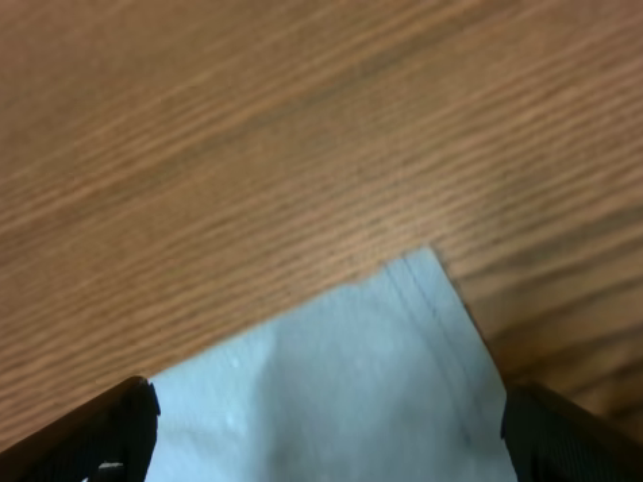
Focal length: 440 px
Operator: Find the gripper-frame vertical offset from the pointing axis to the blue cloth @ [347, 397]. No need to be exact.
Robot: 3 cm down
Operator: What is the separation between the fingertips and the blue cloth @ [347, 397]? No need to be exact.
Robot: 5 cm
